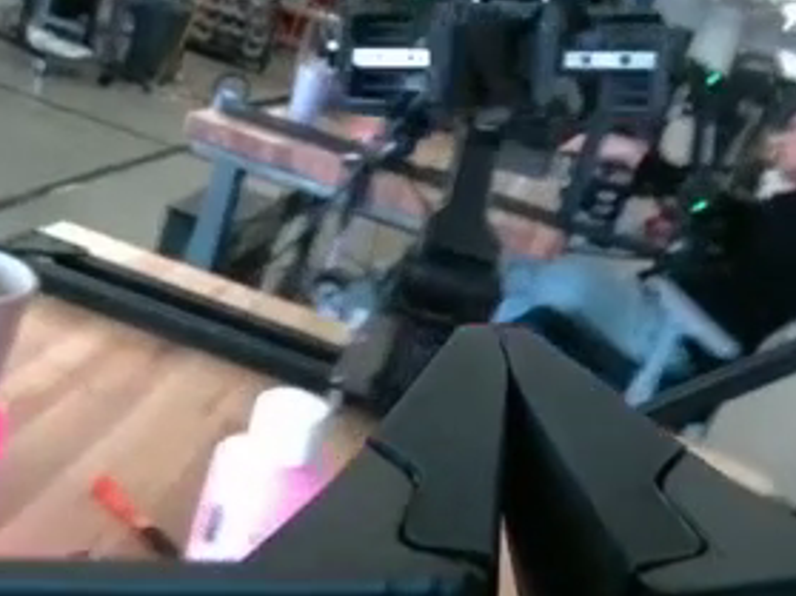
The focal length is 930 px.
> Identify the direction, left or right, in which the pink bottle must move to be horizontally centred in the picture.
Right.
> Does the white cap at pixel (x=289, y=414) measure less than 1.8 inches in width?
Yep.
